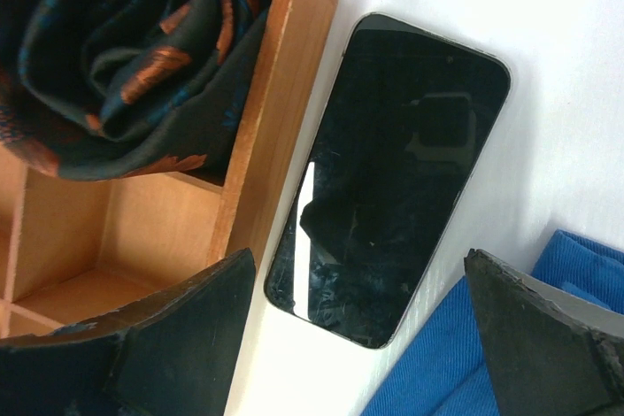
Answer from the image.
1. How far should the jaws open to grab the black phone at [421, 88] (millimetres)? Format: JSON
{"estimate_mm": 70}
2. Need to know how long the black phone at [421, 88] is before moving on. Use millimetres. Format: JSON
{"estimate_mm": 147}
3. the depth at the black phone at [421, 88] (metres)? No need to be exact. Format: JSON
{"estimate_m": 0.16}
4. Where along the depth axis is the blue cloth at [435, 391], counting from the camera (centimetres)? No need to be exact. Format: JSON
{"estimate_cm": 18}
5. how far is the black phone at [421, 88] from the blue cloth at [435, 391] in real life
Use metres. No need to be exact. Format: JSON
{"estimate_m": 0.14}
